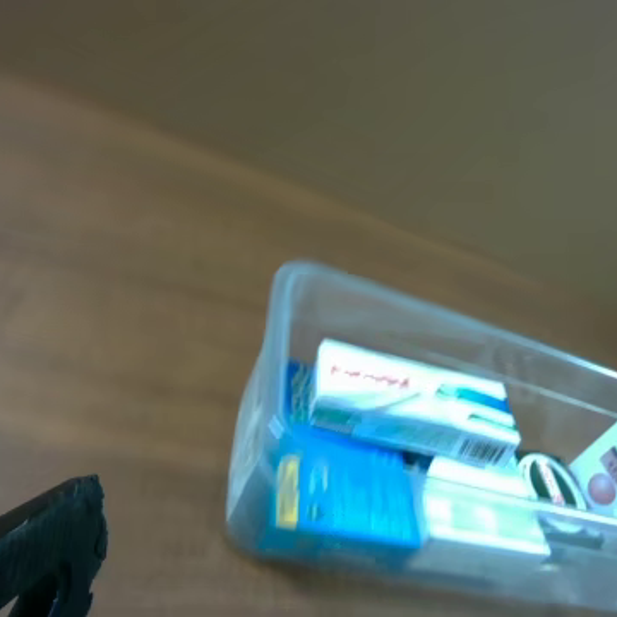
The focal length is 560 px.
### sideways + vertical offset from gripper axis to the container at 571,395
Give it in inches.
Right: 5.4 inches / down: 6.0 inches

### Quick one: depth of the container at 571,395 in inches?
About 15.3 inches

